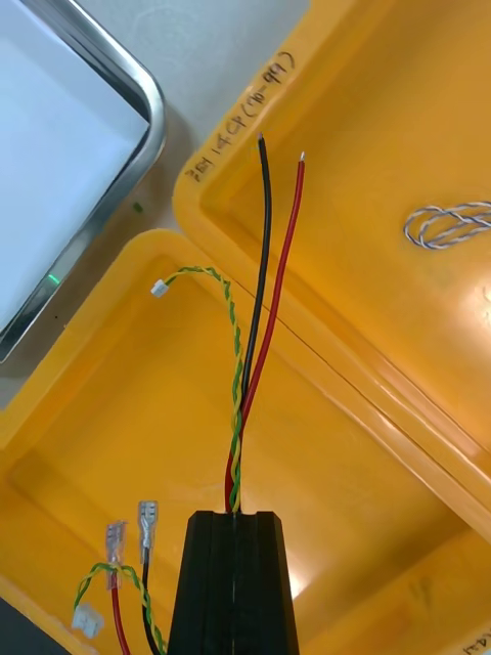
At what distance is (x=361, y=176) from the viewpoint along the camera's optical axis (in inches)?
10.51

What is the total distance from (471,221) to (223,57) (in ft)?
0.640

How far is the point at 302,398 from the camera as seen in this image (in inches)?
12.13

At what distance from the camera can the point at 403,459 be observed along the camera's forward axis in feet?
0.787

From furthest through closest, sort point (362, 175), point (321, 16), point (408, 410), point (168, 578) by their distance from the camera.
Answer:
point (168, 578), point (362, 175), point (408, 410), point (321, 16)

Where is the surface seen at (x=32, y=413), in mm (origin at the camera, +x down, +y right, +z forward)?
(58, -137, 269)

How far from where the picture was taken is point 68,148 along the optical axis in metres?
0.287

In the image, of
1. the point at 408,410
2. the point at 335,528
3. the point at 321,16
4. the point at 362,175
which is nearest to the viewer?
the point at 321,16

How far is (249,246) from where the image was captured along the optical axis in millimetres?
258

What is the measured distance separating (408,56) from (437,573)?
1.210 ft

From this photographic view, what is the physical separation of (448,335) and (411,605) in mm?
212

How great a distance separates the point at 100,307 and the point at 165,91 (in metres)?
0.155

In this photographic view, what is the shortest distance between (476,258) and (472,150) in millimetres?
68

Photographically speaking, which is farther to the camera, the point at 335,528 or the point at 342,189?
the point at 335,528

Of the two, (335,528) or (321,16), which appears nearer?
(321,16)

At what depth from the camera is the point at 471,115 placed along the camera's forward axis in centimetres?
24.9

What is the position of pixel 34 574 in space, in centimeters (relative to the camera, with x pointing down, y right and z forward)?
(19.9, -16.3, 32.0)

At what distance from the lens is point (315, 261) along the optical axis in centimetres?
28.4

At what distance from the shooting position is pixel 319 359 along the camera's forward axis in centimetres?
23.3

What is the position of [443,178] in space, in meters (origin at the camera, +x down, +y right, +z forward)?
(-0.096, 0.134, 0.260)

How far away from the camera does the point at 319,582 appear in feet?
1.135

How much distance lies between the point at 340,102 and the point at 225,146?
0.100 m

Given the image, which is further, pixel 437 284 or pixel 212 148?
pixel 437 284
